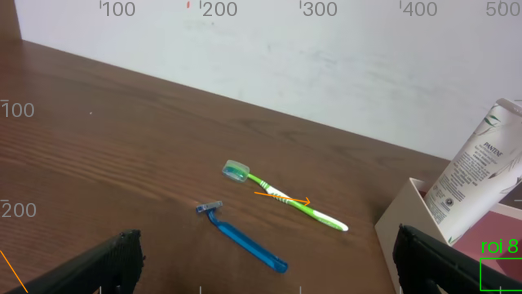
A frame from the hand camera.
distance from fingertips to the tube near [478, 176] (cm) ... 24.4
